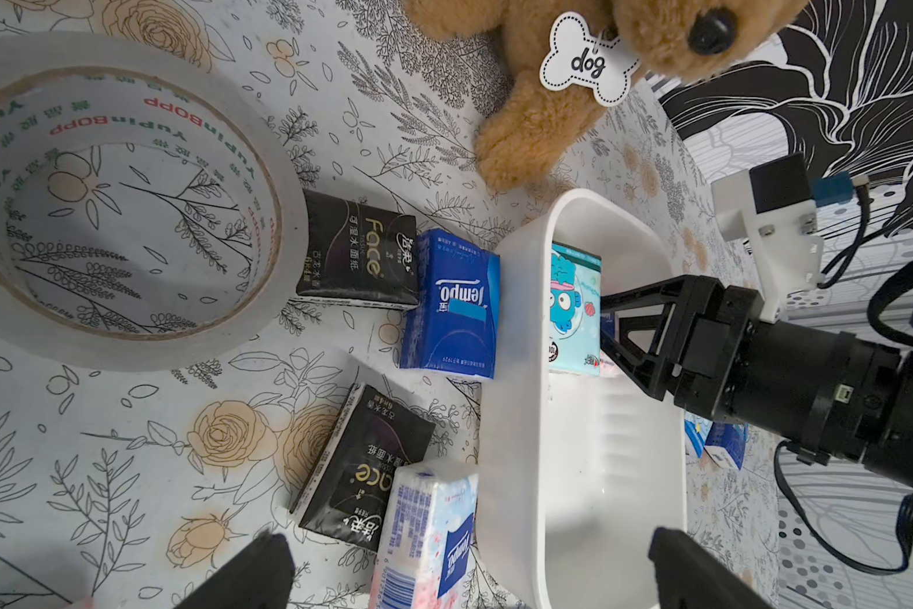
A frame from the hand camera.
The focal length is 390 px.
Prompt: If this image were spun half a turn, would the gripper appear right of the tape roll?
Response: no

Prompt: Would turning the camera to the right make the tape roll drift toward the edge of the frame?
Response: yes

